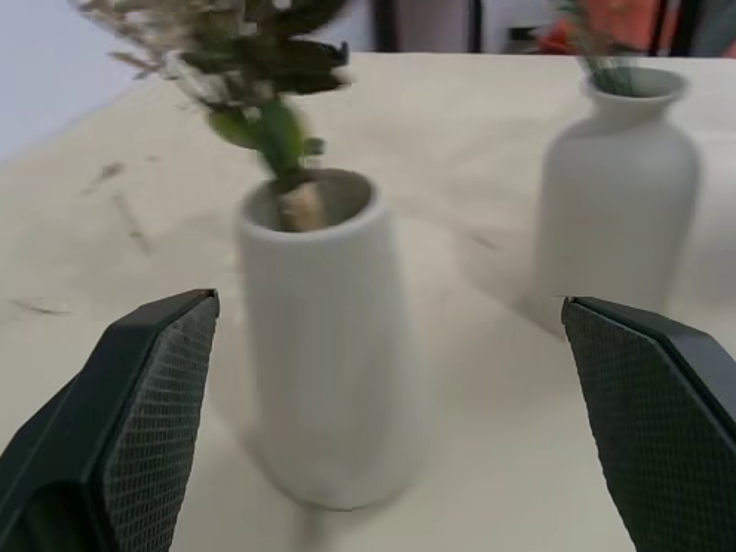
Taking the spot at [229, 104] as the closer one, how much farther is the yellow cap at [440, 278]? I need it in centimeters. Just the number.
Can't see any yellow cap
